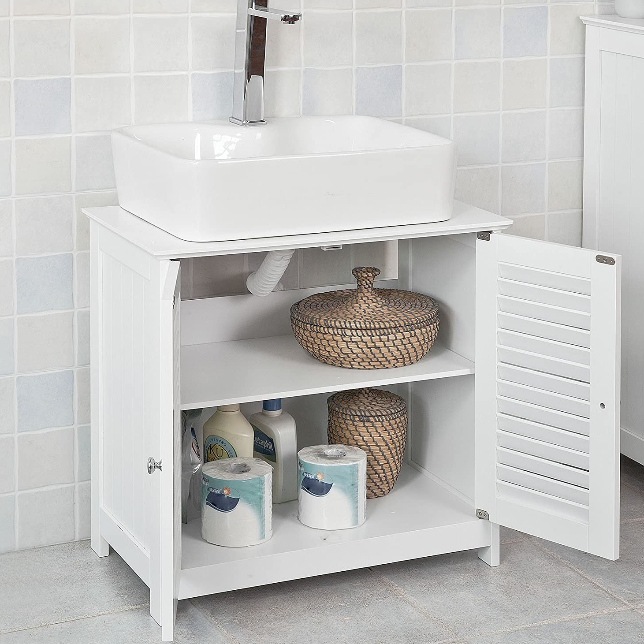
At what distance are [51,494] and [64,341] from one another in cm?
34

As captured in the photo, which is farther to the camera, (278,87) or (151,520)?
(278,87)

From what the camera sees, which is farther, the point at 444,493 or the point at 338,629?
the point at 444,493

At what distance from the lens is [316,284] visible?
4678 millimetres

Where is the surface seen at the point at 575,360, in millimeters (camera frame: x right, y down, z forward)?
(454, 69, 3744)

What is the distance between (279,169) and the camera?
3.55 meters

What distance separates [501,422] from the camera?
4.02m

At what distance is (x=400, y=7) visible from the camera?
4.50m

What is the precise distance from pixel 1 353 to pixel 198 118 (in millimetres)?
632

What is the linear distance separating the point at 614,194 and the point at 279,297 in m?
0.85

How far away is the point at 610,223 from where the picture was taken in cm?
488

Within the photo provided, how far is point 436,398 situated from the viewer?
4.46 metres

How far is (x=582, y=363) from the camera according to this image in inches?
147

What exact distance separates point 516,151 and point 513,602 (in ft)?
4.30

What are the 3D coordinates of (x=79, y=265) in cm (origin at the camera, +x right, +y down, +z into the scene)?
(-49, -12, 424)

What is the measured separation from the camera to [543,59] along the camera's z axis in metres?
4.82

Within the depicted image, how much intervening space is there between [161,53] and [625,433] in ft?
5.09

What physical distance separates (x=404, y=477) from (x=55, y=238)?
0.97 m

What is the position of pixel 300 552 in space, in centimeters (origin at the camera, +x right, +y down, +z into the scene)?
(-4, 43, 394)

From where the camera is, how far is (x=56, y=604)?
12.9 ft
